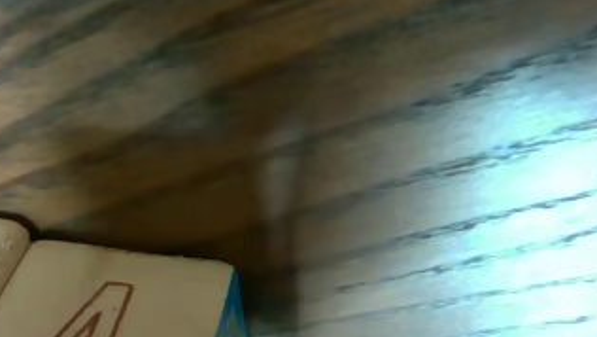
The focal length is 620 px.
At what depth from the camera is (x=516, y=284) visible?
3.30 inches

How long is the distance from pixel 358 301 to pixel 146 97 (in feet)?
0.14

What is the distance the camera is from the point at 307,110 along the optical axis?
2.66 inches

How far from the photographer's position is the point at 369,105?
6.6 centimetres

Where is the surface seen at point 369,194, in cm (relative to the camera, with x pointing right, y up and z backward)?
(0.9, -0.3, -7.5)

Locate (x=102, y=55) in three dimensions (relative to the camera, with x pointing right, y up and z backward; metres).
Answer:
(-0.021, 0.012, -0.066)

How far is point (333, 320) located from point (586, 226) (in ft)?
0.13

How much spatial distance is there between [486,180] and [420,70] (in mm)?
17

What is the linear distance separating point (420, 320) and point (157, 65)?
0.06 meters

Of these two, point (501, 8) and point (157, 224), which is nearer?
point (501, 8)

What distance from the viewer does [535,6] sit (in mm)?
56

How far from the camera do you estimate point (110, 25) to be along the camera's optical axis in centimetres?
6.3

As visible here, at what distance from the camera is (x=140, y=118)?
0.234 ft

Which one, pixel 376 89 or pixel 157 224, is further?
pixel 157 224

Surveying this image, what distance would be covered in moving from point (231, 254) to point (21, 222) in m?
0.03

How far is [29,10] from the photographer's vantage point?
0.206 ft

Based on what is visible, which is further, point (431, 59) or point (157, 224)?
point (157, 224)

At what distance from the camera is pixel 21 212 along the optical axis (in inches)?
3.42

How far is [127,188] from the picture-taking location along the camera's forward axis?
3.15 inches

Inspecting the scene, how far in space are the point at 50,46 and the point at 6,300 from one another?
0.04 metres

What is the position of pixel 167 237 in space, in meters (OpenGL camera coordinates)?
(-0.019, -0.010, -0.086)
